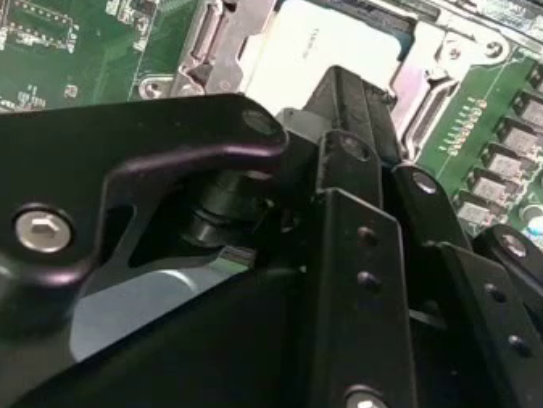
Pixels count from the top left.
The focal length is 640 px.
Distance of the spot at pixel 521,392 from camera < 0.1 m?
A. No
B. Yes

B

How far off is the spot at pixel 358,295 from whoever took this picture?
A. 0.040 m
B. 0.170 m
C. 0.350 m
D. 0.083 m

D

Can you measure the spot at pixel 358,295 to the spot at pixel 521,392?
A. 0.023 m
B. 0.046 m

A

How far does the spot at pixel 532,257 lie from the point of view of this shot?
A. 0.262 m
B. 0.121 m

B

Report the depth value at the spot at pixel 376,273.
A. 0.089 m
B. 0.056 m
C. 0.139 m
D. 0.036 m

A

